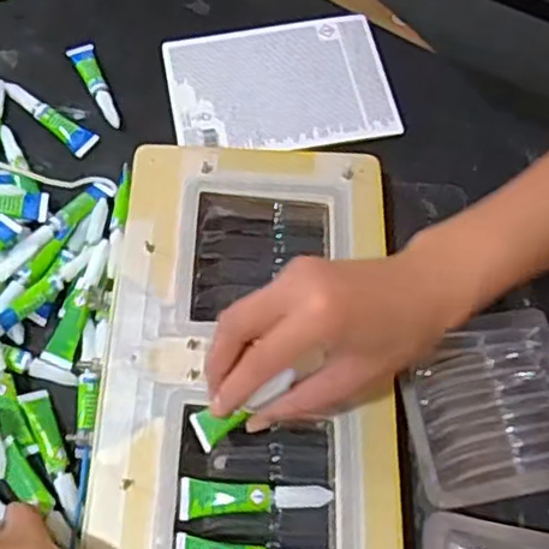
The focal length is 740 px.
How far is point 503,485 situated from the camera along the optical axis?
1.493ft

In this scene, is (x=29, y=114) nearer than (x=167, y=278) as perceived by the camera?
No

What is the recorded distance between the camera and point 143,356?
445mm

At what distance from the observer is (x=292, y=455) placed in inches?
17.41

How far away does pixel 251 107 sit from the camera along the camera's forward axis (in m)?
0.549

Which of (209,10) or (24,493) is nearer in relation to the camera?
(24,493)

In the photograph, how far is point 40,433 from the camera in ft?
1.495

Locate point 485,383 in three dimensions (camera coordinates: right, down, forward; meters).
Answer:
(0.131, 0.065, 0.482)

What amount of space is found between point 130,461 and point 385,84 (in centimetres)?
33.0

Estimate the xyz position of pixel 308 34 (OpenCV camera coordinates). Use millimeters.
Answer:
(27, -195, 574)

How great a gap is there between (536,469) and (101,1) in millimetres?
465

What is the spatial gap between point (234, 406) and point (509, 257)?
6.41 inches

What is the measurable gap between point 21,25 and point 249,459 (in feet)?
1.271

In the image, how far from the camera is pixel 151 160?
19.29 inches

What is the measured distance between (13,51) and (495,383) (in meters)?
0.425

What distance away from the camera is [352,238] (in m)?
0.493

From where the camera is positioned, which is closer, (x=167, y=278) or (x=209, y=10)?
(x=167, y=278)

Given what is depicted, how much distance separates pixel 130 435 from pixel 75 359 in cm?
7.3

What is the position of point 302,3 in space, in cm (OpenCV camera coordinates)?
(2.3, -22.8, 58.9)

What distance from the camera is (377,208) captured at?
0.498 meters

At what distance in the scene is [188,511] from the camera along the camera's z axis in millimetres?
426
